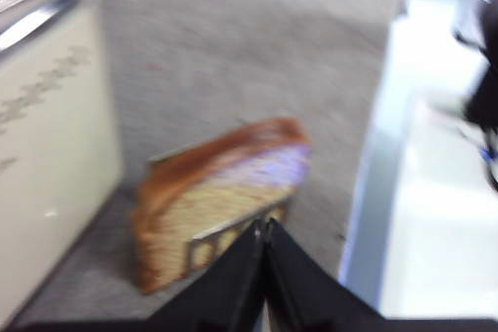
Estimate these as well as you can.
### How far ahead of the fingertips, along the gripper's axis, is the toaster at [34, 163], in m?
0.11 meters.

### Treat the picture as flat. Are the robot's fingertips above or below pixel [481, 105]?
Below.

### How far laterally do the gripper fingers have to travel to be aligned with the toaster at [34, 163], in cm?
Left by 13 centimeters.

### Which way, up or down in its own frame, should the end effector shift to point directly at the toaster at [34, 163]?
Down.

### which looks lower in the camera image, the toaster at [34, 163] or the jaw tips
The jaw tips.

